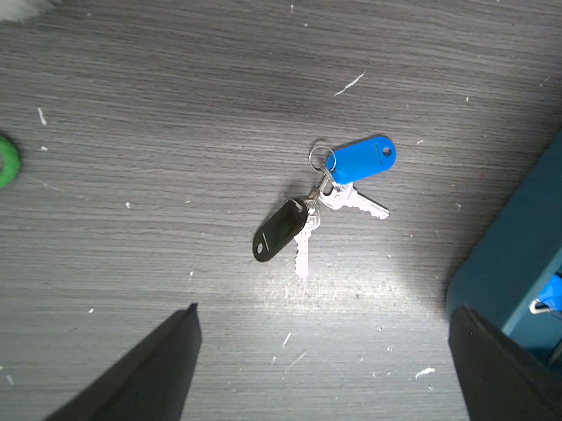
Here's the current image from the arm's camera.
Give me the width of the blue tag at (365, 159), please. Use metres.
approx. 0.022 metres

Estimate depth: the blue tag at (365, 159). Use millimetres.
approx. 183 millimetres

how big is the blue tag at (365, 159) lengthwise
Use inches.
approx. 1.8 inches

